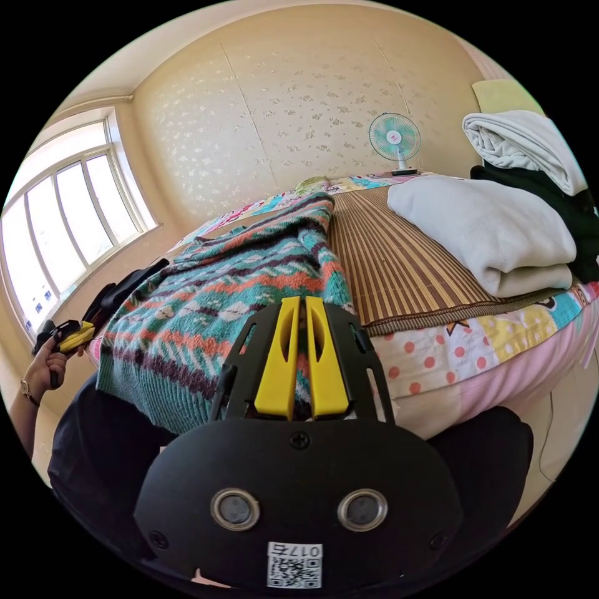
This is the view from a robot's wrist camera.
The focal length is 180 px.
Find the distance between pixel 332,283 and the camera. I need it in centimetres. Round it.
Estimated at 17 centimetres.
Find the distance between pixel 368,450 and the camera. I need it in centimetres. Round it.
Its depth is about 4 centimetres.
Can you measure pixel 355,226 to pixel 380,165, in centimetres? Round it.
Around 152 centimetres.
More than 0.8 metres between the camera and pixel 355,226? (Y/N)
N
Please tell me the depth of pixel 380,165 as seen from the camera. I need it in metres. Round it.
About 1.20 metres.
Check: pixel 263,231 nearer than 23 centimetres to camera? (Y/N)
N
